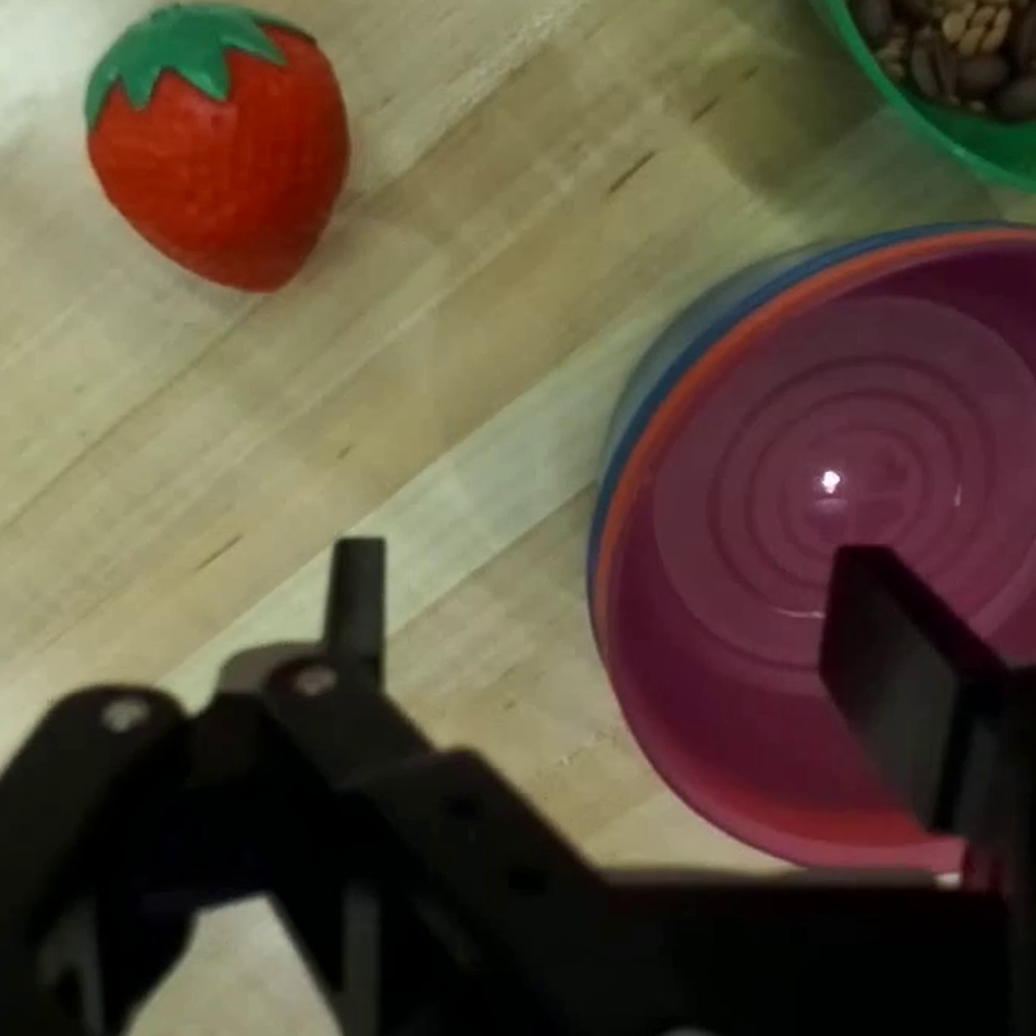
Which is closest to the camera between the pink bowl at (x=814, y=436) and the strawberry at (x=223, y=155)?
the strawberry
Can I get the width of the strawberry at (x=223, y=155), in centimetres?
4 cm
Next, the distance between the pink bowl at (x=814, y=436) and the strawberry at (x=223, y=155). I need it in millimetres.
134 mm
